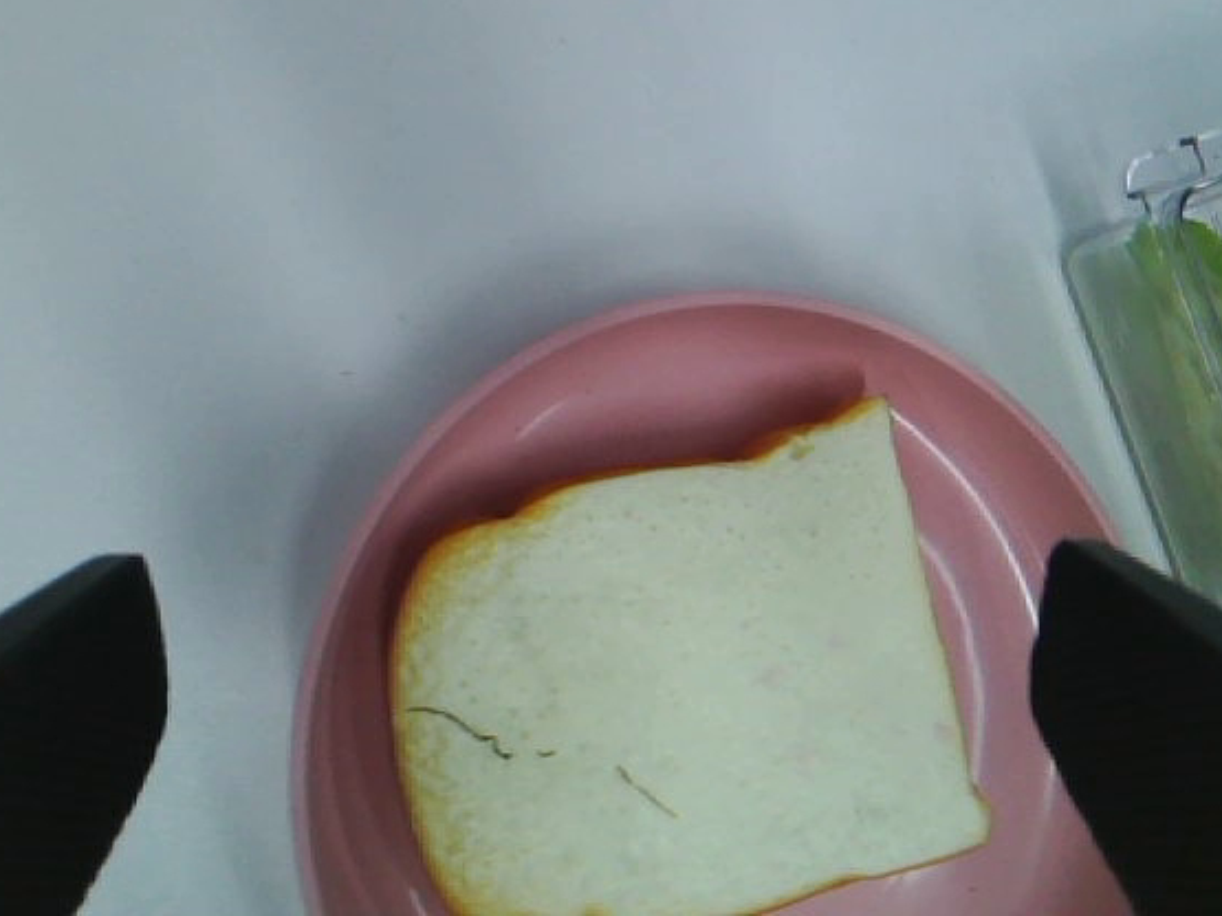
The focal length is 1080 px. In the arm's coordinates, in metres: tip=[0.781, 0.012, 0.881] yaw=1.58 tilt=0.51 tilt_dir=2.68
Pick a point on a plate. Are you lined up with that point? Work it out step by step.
Plate: at (679, 377)
Where the gripper would land: (447, 527)
Offset right in the picture: about 0.056 m
Offset up in the picture: about 0.035 m
Picture right, in the arm's axes = (cos(yaw), sin(yaw)) = (cos(1.58), sin(1.58)) = (-0.009, 1.000)
Picture up, in the arm's axes = (-sin(yaw), cos(yaw)) = (-1.000, -0.009)
Move = offset right * picture right + offset up * picture up = 0.056 * (-0.009, 1.000) + 0.035 * (-1.000, -0.009) = (-0.036, 0.056) m
Target = tip + move = (0.781, 0.012) + (-0.036, 0.056) = (0.745, 0.068) m
Length of the move = sqrt((-0.036)^2 + 0.056^2) = 0.067 m
Lined up (within 0.02 m)? 0.067 >= 0.02, so no
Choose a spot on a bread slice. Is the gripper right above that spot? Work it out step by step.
Bread slice: at (674, 701)
Where the gripper would land: (447, 527)
Offset right in the picture: about 0.053 m
Offset up in the picture: about -0.039 m
Picture right, in the arm's axes = (cos(yaw), sin(yaw)) = (cos(1.58), sin(1.58)) = (-0.009, 1.000)
Picture up, in the arm's axes = (-sin(yaw), cos(yaw)) = (-1.000, -0.009)
Move = offset right * picture right + offset up * picture up = 0.053 * (-0.009, 1.000) + (-0.039) * (-1.000, -0.009) = (0.039, 0.053) m
Target = tip + move = (0.781, 0.012) + (0.039, 0.053) = (0.820, 0.065) m
Length of the move = sqrt(0.039^2 + 0.053^2) = 0.066 m
Lined up (within 0.02 m)? 0.066 >= 0.02, so no
